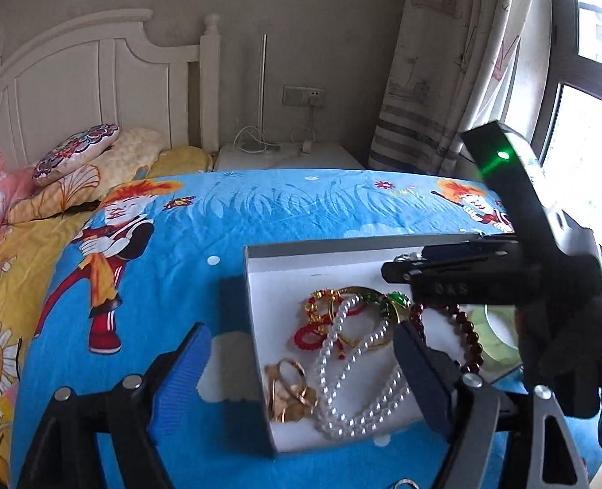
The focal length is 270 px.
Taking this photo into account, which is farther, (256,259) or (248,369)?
(256,259)

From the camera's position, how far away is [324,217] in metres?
0.348

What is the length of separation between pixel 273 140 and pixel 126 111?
0.651 m

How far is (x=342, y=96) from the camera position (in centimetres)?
104.1

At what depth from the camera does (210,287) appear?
23.5cm

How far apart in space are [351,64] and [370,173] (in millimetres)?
783

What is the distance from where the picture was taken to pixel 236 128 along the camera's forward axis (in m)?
1.036

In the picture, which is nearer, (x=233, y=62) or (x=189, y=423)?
(x=189, y=423)

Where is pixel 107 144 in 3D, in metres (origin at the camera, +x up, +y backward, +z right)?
(0.351, -0.726, -0.664)

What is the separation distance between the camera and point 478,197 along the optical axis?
1.579 feet

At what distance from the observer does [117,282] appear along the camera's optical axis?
0.225m

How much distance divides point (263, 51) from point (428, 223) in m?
0.872

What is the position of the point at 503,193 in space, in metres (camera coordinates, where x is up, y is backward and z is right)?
(0.028, -0.116, 0.109)

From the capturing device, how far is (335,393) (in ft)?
0.535

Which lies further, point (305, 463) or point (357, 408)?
point (357, 408)

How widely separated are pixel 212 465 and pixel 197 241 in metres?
0.223

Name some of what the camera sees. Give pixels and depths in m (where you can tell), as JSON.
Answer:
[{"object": "white nightstand", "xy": [286, 154], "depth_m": 0.971}, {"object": "shallow grey box", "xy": [255, 300]}, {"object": "pearl necklace", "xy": [348, 362]}, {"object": "curtain", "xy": [441, 74], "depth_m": 0.687}]

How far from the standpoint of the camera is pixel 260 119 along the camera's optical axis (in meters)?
0.988
